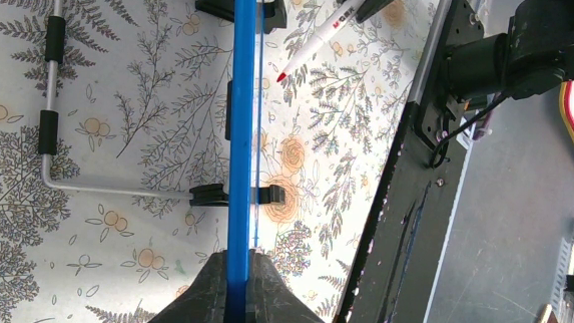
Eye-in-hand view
1. I want to know the distance between the gripper fingertips and the marker located at (x=337, y=20). [inches]
6.8 in
